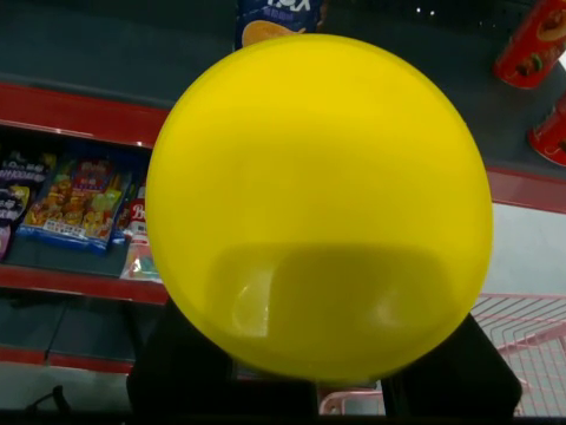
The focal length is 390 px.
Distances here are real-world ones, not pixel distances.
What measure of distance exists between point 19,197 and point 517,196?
32.17 inches

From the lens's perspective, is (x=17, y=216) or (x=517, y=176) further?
(x=17, y=216)

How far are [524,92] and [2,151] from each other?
3.079 feet

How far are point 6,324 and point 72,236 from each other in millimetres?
529

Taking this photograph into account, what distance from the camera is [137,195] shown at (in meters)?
0.767

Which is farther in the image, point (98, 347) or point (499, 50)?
point (98, 347)

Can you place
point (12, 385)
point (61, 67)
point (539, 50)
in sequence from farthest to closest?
point (12, 385) → point (539, 50) → point (61, 67)

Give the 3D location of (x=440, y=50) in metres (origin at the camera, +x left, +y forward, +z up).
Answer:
(-0.223, 0.550, 0.230)

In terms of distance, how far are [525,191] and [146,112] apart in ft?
1.380

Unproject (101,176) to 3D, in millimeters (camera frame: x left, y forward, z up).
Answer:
(363, 758, 72)

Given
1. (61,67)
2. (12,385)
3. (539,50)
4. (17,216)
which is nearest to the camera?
(61,67)

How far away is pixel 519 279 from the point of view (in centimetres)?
150.7

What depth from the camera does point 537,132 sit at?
1.467 feet

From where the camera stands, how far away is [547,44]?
48.5 cm

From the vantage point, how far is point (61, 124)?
1.188ft

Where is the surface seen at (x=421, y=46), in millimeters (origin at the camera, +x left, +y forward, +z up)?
(-194, 544, 232)

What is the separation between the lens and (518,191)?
446mm

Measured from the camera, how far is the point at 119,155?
80.3 centimetres

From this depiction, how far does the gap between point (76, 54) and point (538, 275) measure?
5.582 ft

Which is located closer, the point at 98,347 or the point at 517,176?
the point at 517,176

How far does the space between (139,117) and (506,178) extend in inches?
15.52

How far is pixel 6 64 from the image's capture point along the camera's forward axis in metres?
0.359

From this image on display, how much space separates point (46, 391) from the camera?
96.9 cm
